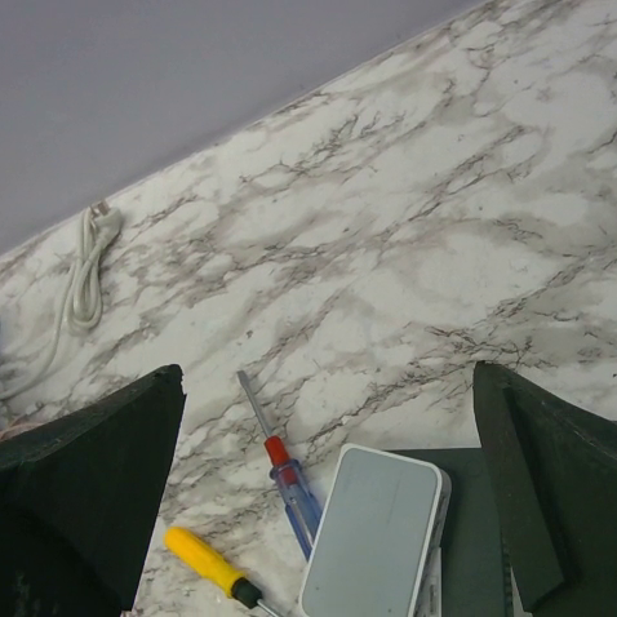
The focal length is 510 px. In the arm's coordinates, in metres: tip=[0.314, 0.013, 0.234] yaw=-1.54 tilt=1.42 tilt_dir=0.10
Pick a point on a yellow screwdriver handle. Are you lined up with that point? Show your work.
Yellow screwdriver handle: pixel (207, 562)
Spot straight below the gripper: (481, 492)
Error right in the image: about -0.207 m
Error up in the image: about -0.030 m
Image right, in the arm's axes = (cos(yaw), sin(yaw)) = (cos(-1.54), sin(-1.54)) = (0.031, -1.000)
Image up, in the arm's axes = (-sin(yaw), cos(yaw)) = (1.000, 0.031)
Move = error right * image right + error up * image up = -0.207 * (0.031, -1.000) + (-0.030) * (1.000, 0.031) = (-0.036, 0.206) m
Target = tip + move = (0.314, 0.013) + (-0.036, 0.206) = (0.278, 0.219) m
Distance to move = sqrt((-0.036)^2 + 0.206^2) = 0.209 m
Lined up (within 0.02 m)? 0.209 >= 0.02, so no
